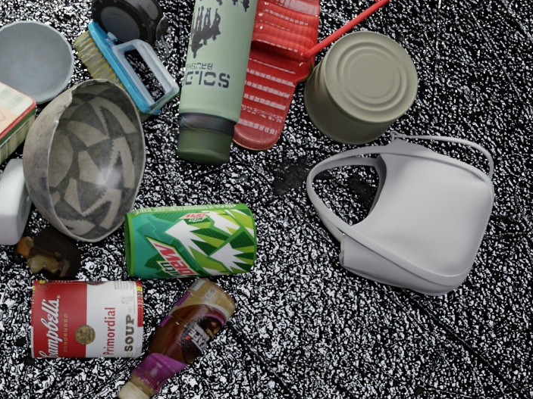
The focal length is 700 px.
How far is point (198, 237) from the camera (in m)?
0.768
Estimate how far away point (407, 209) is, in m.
0.835
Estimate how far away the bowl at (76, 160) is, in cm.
78.5
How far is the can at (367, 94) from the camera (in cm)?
89.6
